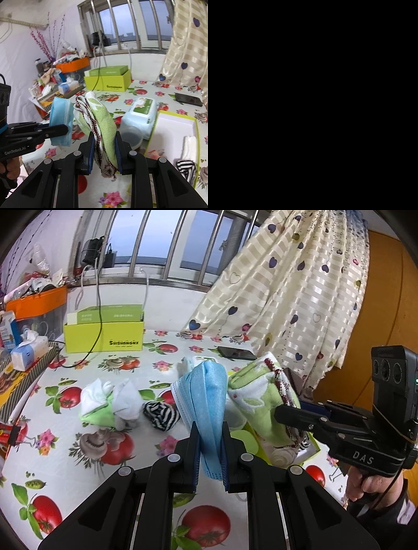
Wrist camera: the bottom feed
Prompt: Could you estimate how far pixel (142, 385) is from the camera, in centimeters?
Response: roughly 35.1 cm

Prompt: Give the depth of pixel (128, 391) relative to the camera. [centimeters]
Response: roughly 25.7 cm

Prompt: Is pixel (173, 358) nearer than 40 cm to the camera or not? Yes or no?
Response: no

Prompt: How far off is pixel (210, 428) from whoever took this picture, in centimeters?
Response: roughly 9.6 cm

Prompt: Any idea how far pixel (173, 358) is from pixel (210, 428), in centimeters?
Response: roughly 41.4 cm

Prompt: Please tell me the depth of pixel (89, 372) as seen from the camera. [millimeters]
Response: roughly 329 mm

